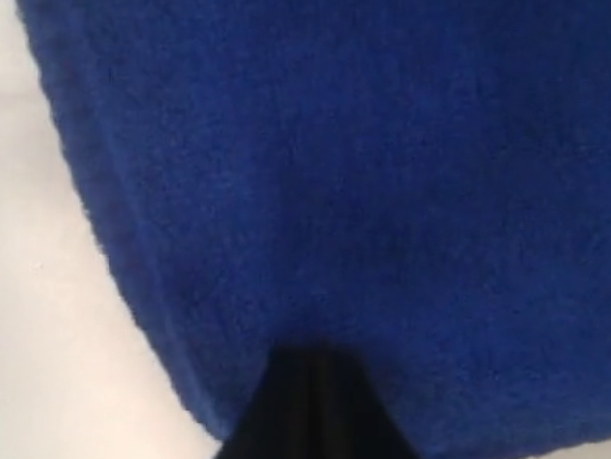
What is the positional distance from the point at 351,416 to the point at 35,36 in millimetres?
67

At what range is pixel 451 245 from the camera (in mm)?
122

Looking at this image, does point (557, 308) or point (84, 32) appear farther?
point (557, 308)

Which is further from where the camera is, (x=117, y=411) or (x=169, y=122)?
(x=117, y=411)

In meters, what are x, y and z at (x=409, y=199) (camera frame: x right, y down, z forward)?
(0.016, -0.005, 0.118)

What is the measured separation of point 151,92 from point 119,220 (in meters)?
0.021

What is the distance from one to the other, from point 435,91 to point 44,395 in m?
0.087

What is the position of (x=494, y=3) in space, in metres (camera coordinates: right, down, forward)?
(0.027, -0.032, 0.109)

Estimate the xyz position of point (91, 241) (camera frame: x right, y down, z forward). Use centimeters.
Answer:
(-3.6, 0.2, 12.9)

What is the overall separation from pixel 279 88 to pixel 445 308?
45 millimetres

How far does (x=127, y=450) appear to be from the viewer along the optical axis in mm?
145

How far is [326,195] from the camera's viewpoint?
116 millimetres

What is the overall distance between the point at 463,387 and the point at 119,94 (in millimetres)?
74

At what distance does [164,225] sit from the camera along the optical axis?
11.5cm

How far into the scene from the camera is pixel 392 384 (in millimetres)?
129

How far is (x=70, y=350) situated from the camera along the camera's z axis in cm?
13.7

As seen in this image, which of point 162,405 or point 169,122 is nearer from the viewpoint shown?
point 169,122

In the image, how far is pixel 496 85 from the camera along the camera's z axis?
113 mm

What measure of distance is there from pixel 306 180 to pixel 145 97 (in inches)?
1.03

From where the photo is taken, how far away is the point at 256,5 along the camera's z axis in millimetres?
105

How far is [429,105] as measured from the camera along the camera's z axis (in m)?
0.113
